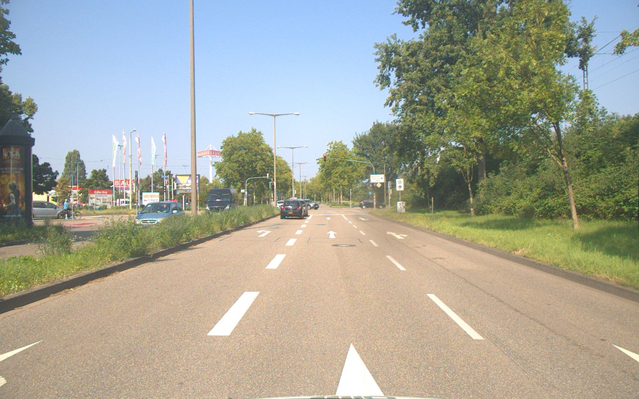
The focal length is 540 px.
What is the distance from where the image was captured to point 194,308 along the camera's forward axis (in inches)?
299

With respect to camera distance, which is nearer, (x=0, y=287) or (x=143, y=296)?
(x=0, y=287)

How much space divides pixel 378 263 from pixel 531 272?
3523 mm

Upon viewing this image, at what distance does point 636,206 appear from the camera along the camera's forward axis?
62.0ft

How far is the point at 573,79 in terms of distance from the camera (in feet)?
60.8

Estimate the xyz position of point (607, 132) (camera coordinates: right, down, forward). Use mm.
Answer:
(16358, -3511, 31044)

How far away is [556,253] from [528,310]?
5.58 meters

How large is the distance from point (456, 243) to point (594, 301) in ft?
34.6

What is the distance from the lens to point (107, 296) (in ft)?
27.3

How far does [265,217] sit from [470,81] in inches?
892

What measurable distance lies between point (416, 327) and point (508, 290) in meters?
3.40

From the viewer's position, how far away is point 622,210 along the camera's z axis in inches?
850

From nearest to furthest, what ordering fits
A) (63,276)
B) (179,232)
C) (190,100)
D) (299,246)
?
1. (63,276)
2. (179,232)
3. (299,246)
4. (190,100)

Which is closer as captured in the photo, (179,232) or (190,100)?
(179,232)

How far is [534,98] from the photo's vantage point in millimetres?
17416

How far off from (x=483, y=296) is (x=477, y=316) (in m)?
1.71

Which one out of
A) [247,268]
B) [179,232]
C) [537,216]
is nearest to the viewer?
[247,268]

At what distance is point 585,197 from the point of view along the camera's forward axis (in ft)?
76.6

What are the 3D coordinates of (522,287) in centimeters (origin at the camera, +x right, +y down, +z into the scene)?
(350, 154, 951)

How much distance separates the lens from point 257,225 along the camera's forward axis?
29.9m

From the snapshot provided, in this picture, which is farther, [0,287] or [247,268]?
[247,268]

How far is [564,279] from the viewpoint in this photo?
34.9 feet

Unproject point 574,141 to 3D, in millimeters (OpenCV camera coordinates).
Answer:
(14806, -3102, 31903)
